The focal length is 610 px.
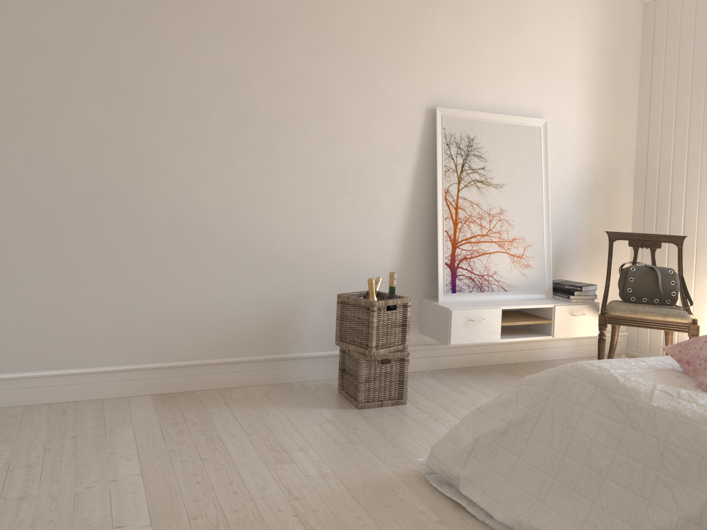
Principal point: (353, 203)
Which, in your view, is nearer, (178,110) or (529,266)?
(178,110)

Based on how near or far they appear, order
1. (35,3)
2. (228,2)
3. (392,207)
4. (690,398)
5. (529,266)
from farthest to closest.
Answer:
1. (529,266)
2. (392,207)
3. (228,2)
4. (35,3)
5. (690,398)

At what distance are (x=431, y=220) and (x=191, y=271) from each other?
1449 millimetres

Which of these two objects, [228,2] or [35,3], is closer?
[35,3]

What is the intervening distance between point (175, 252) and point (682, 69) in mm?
3438

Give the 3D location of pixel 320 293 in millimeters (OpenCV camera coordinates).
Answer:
(-189, 508, 3438)

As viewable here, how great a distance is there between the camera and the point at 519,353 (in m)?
4.00

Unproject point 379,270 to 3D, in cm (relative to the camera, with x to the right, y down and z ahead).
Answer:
(15, 39, 358)

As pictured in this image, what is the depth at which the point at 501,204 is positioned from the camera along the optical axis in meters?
3.81

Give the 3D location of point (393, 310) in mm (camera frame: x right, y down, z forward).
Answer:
(203, 545, 3116)

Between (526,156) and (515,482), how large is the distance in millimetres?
2335

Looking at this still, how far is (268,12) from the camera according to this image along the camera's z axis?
326 centimetres

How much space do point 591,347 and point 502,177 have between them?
1440mm

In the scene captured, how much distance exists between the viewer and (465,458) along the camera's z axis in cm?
217

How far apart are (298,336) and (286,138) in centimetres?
110

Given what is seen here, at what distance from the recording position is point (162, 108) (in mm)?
3064

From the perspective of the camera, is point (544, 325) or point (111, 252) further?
point (544, 325)

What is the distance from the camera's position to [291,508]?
204 cm

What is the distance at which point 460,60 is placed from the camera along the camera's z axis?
376 centimetres

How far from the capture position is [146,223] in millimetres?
3052

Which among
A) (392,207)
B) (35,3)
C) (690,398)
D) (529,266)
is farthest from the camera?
(529,266)

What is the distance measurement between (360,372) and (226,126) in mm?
1434

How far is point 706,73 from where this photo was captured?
390 centimetres
